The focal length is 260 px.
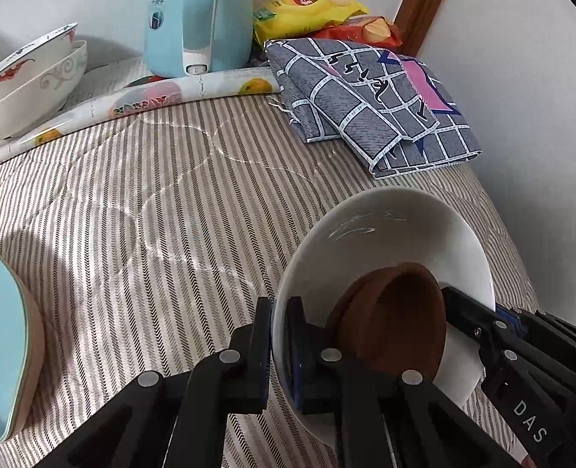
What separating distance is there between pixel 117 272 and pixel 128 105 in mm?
177

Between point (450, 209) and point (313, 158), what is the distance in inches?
6.02

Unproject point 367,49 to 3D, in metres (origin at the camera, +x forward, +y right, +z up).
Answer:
(0.253, 0.100, 0.227)

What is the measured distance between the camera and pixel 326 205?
218mm

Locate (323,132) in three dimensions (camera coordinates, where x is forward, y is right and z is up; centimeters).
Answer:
(24.3, 3.6, 9.9)

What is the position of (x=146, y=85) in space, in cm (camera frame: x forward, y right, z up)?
(21.7, -14.9, 16.0)

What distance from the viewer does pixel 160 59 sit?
0.770 feet

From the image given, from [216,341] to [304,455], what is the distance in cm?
9.5

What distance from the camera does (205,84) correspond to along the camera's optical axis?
0.770ft

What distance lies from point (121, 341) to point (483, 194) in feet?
1.444

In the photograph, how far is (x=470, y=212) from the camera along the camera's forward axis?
0.266 m

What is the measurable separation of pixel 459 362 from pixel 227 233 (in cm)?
17.5

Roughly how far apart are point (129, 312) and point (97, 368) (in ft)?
0.155

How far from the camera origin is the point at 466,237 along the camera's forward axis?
0.116 meters

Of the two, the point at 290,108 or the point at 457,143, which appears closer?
the point at 290,108

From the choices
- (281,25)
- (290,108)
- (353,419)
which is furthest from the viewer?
(281,25)

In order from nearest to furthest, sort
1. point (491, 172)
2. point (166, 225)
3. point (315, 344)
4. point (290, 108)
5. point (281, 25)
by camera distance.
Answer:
point (315, 344) → point (166, 225) → point (290, 108) → point (281, 25) → point (491, 172)

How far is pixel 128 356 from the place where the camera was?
5.08 inches

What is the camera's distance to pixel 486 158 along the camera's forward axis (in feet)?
1.241

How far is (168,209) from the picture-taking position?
18.5 centimetres

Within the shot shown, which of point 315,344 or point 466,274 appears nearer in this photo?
point 315,344

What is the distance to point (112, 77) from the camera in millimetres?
262
